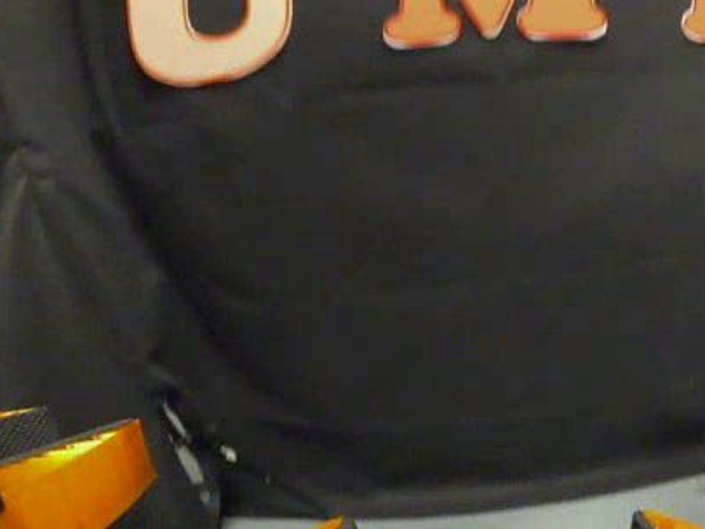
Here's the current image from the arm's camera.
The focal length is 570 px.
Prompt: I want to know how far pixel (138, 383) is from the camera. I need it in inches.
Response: ~38.1 in.

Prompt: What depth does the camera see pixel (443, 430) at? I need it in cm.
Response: ~106.0 cm.

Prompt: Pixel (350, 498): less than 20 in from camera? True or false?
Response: False.

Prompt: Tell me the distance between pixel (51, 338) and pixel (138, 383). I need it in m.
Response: ~0.191 m.

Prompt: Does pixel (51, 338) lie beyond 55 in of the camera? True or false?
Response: False.

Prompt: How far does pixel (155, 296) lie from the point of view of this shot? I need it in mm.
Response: ~973 mm.

